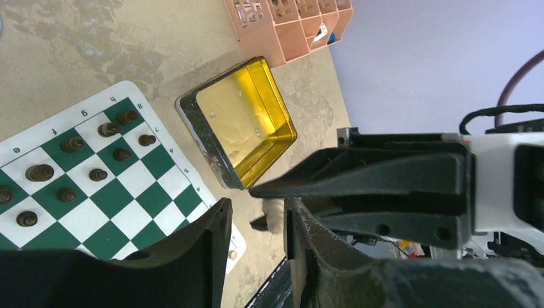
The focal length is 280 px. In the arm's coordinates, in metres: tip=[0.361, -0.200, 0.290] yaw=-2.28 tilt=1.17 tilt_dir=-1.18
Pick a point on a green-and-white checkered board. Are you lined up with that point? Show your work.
Green-and-white checkered board: at (131, 208)
Spot straight below the gripper: (103, 197)
Gap right in the image ≈ 0.033 m
Gap up in the image ≈ -0.014 m
Image right, in the arm's axes = (cos(yaw), sin(yaw)) = (cos(-2.28), sin(-2.28)) = (-0.651, -0.759)
Image up, in the arm's axes = (-sin(yaw), cos(yaw)) = (0.759, -0.651)
Move = gap right × image right + gap up × image up = 0.033 × (-0.651, -0.759) + (-0.014) × (0.759, -0.651) = (-0.032, -0.016) m
Target = tip + move = (0.361, -0.200) + (-0.032, -0.016) = (0.329, -0.216) m
Length of the move = √((-0.032)² + (-0.016)²) = 0.036 m
Lined up (within 0.02 m)? 0.036 ≥ 0.02, so no
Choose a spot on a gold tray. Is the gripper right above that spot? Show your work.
Gold tray: at (233, 111)
Spot straight below the gripper: (103, 197)
Gap right in the image ≈ 0.189 m
Gap up in the image ≈ 0.148 m
Image right, in the arm's axes = (cos(yaw), sin(yaw)) = (cos(-2.28), sin(-2.28)) = (-0.651, -0.759)
Image up, in the arm's axes = (-sin(yaw), cos(yaw)) = (0.759, -0.651)
Move = gap right × image right + gap up × image up = 0.189 × (-0.651, -0.759) + 0.148 × (0.759, -0.651) = (-0.011, -0.240) m
Target = tip + move = (0.361, -0.200) + (-0.011, -0.240) = (0.350, -0.440) m
Length of the move = √((-0.011)² + (-0.240)²) = 0.240 m
Lined up (within 0.02 m)? 0.240 ≥ 0.02, so no
